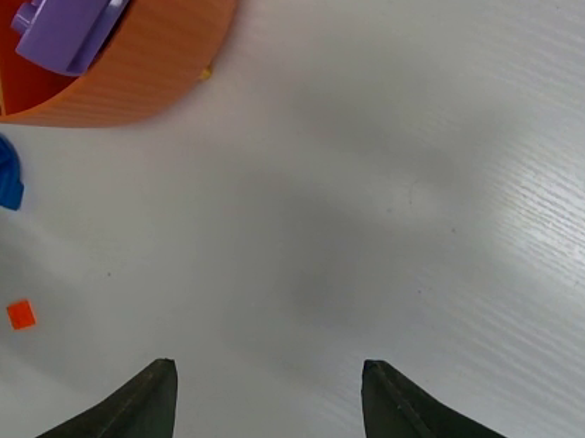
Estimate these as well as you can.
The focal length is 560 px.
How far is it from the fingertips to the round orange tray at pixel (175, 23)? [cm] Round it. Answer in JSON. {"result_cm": 14}
